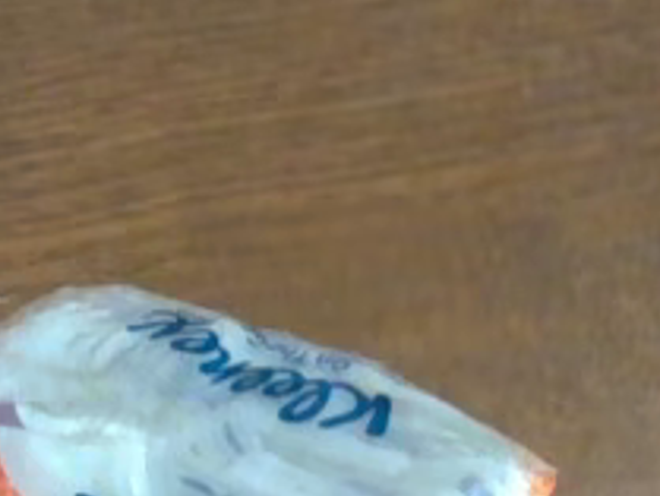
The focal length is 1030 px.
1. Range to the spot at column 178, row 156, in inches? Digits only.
10.5
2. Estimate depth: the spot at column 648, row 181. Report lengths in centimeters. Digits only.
26.4
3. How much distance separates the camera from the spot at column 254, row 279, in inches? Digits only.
10.2
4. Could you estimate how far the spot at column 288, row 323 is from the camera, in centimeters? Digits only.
25.8
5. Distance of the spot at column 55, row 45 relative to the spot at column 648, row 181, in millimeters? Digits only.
156
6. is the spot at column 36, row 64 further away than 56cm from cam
no
